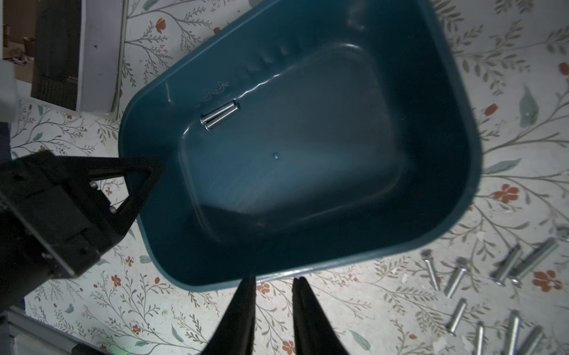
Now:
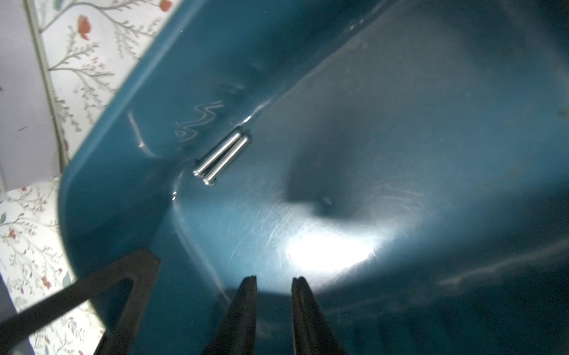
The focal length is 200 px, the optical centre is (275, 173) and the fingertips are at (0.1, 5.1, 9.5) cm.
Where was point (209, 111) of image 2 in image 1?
[222, 86]
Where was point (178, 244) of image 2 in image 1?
[179, 168]
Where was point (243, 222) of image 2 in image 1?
[223, 161]
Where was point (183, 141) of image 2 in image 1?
[203, 101]
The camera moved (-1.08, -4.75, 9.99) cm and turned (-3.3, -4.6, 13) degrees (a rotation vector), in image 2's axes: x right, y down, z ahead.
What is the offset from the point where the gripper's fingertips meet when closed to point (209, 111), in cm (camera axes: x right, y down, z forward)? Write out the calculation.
Match in image 1: (222, 86)
Lens distortion: small, but non-square pixels can throw off triangulation
Depth ≈ 10.3 cm
Right of the camera ≈ -3.4 cm
Down from the camera ≈ -3.0 cm
From the fingertips = (right, down, depth) - fingertips = (-3.4, -3.0, 10.3) - (0.1, 5.1, 9.5) = (-3.5, -8.1, 0.8) cm
Between the fingers? no
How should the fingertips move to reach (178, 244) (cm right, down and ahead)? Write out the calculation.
Match in image 1: (179, 168)
Lens distortion: small
Corrected for the turn = (179, 168) rotated by (3.3, 4.6, -13) degrees = (198, 176)
Shift in y = 176 - 244 = -68 px
Pixels from centre = 176 - 173 = 3 px
Depth = (focal length * move down - pixels from centre * move ahead) / shift = (200 * (-4.75) - 3 * 9.99) / (-68) = (-950 - 29.97) / (-68) = -979.97 / (-68) = 14.4 cm
Right of the camera ≈ -7.0 cm
Down from the camera ≈ 4.7 cm
From the fingertips = (right, down, depth) - fingertips = (-7.0, 4.7, 14.4) - (0.1, 5.1, 9.5) = (-7.1, -0.4, 4.9) cm
Between the fingers? no
